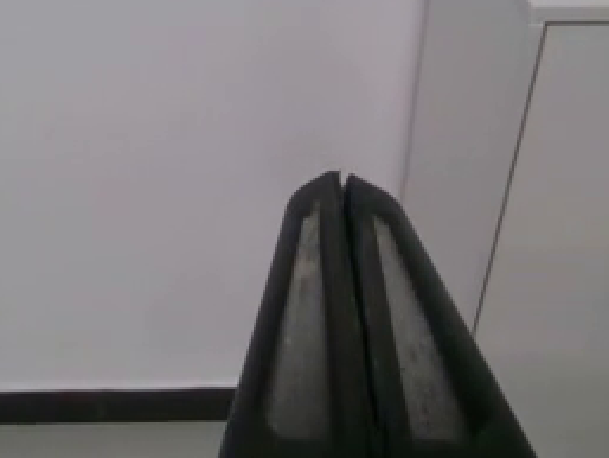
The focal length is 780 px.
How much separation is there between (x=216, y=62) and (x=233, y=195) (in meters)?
0.159

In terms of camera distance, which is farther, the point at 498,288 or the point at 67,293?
the point at 67,293

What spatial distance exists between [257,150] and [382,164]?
5.22 inches

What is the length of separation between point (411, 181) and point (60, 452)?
61.6cm

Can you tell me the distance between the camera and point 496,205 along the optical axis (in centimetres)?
51.4

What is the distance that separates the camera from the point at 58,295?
3.011ft

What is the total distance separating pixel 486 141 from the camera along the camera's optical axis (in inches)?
20.99

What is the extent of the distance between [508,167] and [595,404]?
0.951ft

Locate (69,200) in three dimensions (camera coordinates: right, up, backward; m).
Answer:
(-0.253, 0.031, -0.828)

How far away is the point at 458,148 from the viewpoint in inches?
23.85

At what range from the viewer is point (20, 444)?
104.7 centimetres

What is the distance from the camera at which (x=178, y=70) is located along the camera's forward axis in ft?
2.413

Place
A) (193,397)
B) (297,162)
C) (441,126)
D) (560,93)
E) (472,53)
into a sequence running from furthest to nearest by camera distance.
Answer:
(193,397) > (297,162) > (441,126) > (472,53) > (560,93)

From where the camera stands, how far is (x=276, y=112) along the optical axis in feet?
2.535

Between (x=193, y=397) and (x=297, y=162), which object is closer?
(x=297, y=162)

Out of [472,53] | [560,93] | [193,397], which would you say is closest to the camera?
[560,93]

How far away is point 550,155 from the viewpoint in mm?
482

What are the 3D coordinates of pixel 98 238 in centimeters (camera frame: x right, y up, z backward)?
(-23.3, -1.0, -86.6)

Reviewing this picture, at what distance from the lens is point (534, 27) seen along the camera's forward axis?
1.401 feet

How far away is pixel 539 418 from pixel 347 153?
319 millimetres

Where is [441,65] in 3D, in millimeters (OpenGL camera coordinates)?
(114, 136, -650)

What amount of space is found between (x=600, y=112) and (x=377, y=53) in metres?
0.307
